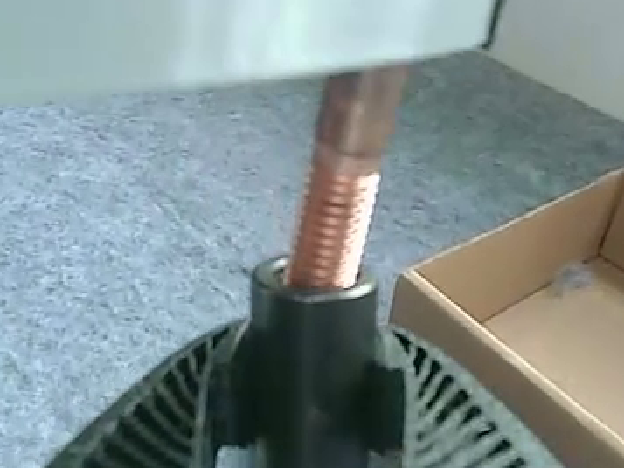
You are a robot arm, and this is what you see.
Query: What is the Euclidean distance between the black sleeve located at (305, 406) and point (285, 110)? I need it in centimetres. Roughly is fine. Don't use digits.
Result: Thirty-eight centimetres.
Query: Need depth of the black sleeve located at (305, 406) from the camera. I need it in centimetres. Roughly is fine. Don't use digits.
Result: Eleven centimetres.
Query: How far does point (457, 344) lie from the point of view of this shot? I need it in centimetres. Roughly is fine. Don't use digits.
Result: Twenty-five centimetres.
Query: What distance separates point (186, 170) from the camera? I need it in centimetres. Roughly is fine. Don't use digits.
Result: Forty-one centimetres.
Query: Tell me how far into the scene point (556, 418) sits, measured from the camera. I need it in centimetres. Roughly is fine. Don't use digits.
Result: Twenty-three centimetres.
